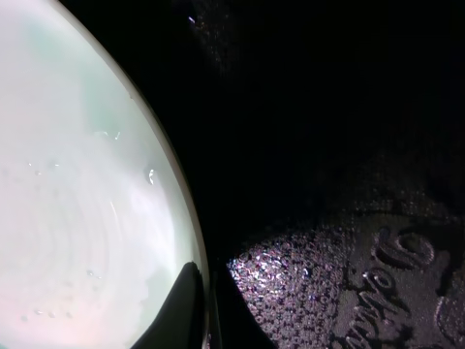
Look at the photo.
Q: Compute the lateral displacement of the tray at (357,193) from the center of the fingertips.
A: Right 4.1cm
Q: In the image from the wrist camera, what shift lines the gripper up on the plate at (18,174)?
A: Left 6.4cm / up 2.5cm
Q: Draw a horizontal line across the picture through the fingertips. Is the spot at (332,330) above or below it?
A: Below
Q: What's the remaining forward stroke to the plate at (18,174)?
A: 2.8cm
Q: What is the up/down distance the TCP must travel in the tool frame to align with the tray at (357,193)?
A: Up 3.3cm
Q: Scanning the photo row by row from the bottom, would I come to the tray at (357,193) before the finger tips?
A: No
